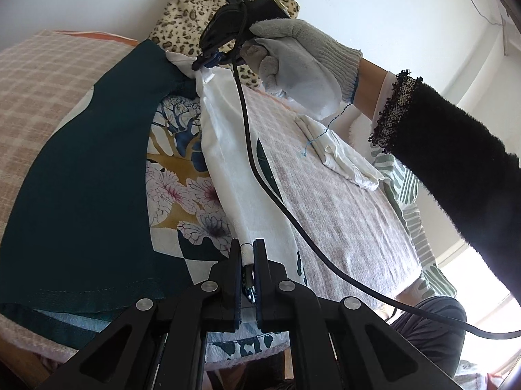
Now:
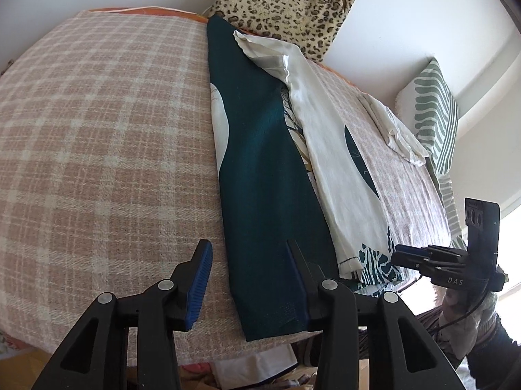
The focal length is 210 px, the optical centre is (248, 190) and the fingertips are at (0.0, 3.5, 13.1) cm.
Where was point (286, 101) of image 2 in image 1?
[172, 105]
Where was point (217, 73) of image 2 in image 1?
[105, 79]
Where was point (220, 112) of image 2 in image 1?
[80, 105]
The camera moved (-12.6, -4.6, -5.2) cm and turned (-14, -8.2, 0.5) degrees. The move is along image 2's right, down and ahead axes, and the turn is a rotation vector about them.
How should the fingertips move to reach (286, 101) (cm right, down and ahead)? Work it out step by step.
Same point in image 1: (172, 105)
Lens distortion: too large to triangulate
Depth by eye ≈ 28.3 cm
Right of the camera ≈ 5.6 cm
Down from the camera ≈ -12.9 cm
From the fingertips = (right, down, depth) - fingertips = (5.6, -12.9, 28.3) - (0.0, 3.5, 13.1) = (5.6, -16.4, 15.2) cm
Between the fingers? no
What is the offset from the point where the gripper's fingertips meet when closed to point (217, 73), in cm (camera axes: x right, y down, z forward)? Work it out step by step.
Same point in image 1: (105, 79)
Lens distortion: too large to triangulate
Depth by eye ≈ 24.2 cm
Right of the camera ≈ -4.1 cm
Down from the camera ≈ -15.2 cm
From the fingertips = (right, down, depth) - fingertips = (-4.1, -15.2, 24.2) - (0.0, 3.5, 13.1) = (-4.1, -18.7, 11.1) cm
Between the fingers? no
